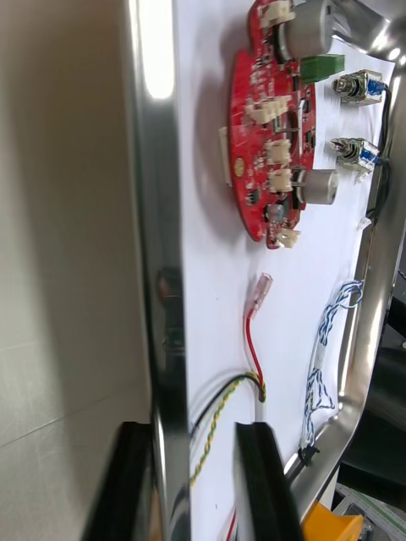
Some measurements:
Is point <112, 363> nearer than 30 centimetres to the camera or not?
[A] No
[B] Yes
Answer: B
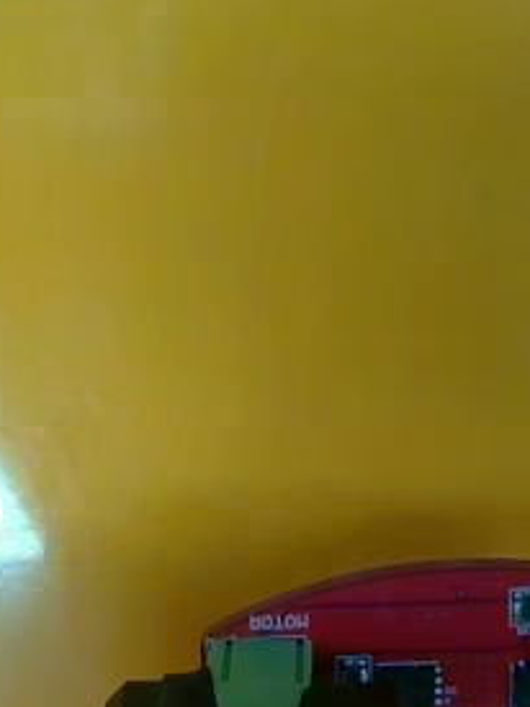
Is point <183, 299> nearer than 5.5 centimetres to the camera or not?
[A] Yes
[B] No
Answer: B
